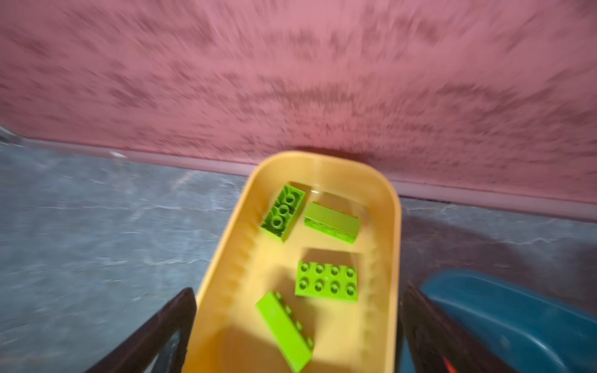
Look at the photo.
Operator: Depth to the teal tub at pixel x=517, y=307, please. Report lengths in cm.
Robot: 17.9 cm.
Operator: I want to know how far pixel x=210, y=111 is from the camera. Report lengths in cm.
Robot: 26.7 cm.
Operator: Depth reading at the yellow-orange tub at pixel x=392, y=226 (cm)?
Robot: 20.2 cm.
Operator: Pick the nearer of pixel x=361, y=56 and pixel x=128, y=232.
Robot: Pixel x=361, y=56.
